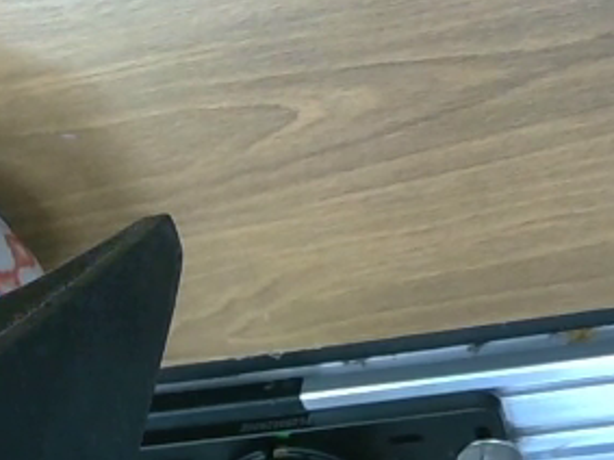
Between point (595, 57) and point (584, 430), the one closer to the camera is point (595, 57).
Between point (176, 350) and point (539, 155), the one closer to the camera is point (539, 155).
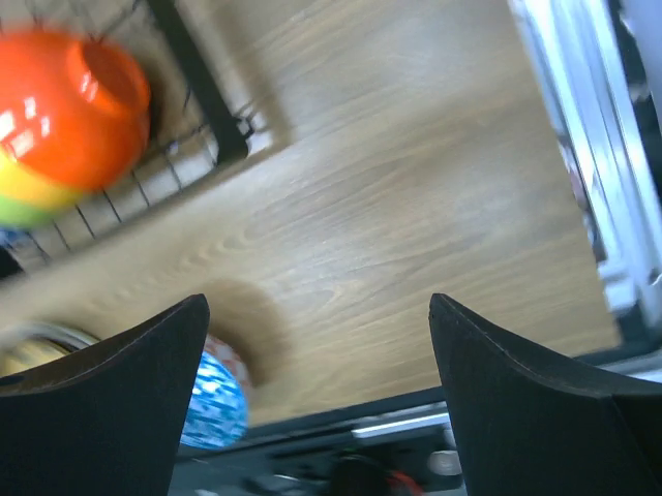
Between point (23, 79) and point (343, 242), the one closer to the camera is point (23, 79).
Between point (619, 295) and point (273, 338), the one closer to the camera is point (619, 295).
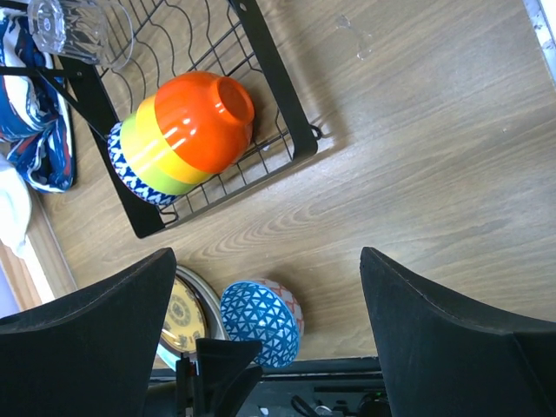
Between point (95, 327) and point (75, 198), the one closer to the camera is point (95, 327).
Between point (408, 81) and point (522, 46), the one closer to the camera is point (522, 46).
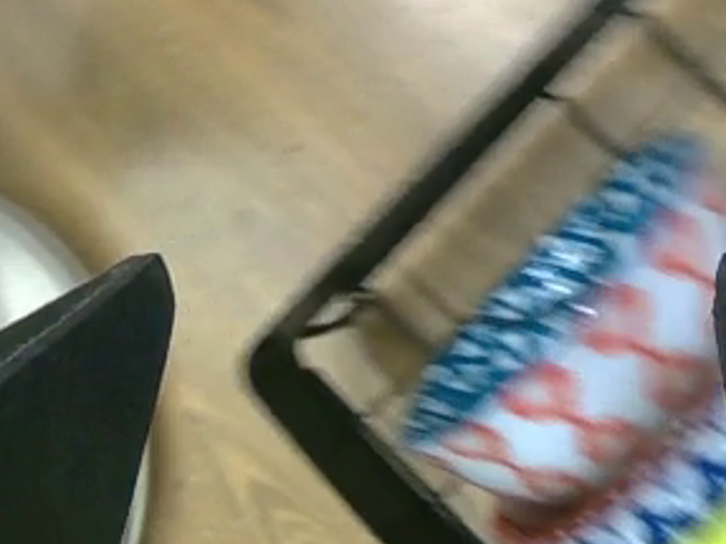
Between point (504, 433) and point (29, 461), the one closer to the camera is point (29, 461).
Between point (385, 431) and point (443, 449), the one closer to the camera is point (443, 449).
